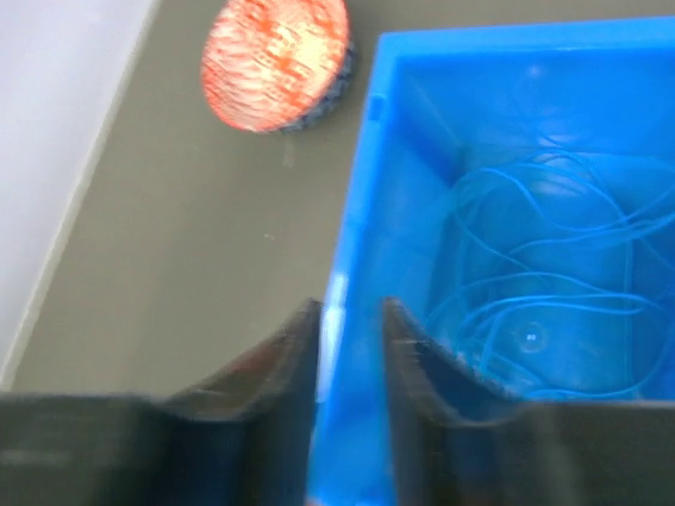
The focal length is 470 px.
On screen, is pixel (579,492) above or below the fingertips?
Below.
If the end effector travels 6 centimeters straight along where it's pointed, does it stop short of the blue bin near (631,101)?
Yes.
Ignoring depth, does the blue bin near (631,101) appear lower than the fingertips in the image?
No.
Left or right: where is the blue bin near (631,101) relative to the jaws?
Right.
